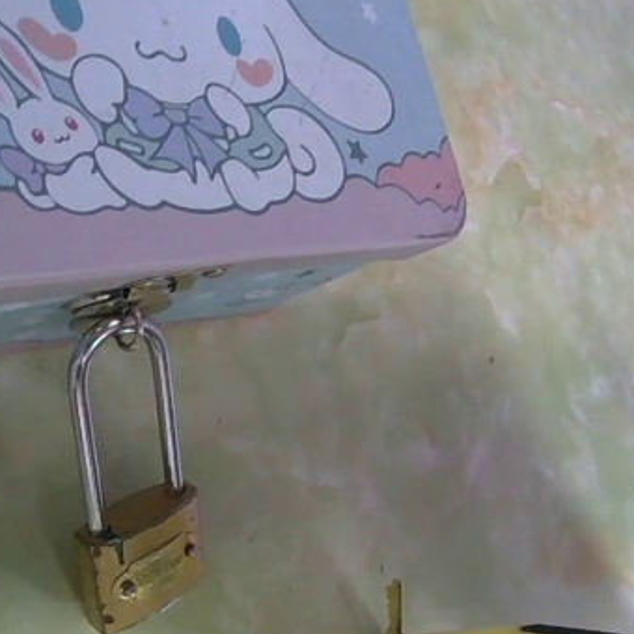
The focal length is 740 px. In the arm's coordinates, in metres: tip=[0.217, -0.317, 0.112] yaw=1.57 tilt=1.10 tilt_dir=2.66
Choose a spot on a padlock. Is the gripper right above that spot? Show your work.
Padlock: at (138, 543)
Where the gripper would land: (14, 592)
Offset right in the image: about 0.018 m
Offset up in the image: about 0.011 m
Image right, in the arm's axes = (cos(yaw), sin(yaw)) = (cos(1.57), sin(1.57)) = (0.001, 1.000)
Image up, in the arm's axes = (-sin(yaw), cos(yaw)) = (-1.000, 0.001)
Move = offset right * image right + offset up * image up = 0.018 * (0.001, 1.000) + 0.011 * (-1.000, 0.001) = (-0.011, 0.018) m
Target = tip + move = (0.217, -0.317) + (-0.011, 0.018) = (0.206, -0.299) m
Length of the move = sqrt((-0.011)^2 + 0.018^2) = 0.021 m
Lined up (within 0.02 m)? 0.021 >= 0.02, so no
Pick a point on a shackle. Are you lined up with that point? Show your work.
Shackle: at (129, 329)
Where the gripper would land: (14, 592)
Offset right in the image: about -0.003 m
Offset up in the image: about 0.049 m
Image right, in the arm's axes = (cos(yaw), sin(yaw)) = (cos(1.57), sin(1.57)) = (0.001, 1.000)
Image up, in the arm's axes = (-sin(yaw), cos(yaw)) = (-1.000, 0.001)
Move = offset right * image right + offset up * image up = -0.003 * (0.001, 1.000) + 0.049 * (-1.000, 0.001) = (-0.049, -0.003) m
Target = tip + move = (0.217, -0.317) + (-0.049, -0.003) = (0.168, -0.320) m
Length of the move = sqrt((-0.049)^2 + (-0.003)^2) = 0.049 m
Lined up (within 0.02 m)? 0.049 >= 0.02, so no
